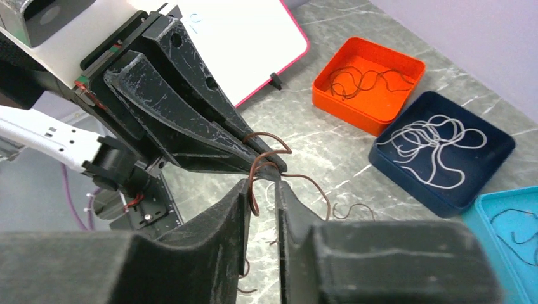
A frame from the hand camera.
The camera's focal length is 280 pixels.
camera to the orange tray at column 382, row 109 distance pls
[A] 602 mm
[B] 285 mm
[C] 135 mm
A

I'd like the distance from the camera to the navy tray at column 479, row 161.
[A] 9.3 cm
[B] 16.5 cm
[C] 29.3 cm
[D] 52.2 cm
D

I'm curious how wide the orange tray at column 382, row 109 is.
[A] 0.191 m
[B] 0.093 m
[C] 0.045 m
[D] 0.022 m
A

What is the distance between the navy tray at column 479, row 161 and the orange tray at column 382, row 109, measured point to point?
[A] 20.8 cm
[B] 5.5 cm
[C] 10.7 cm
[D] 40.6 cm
A

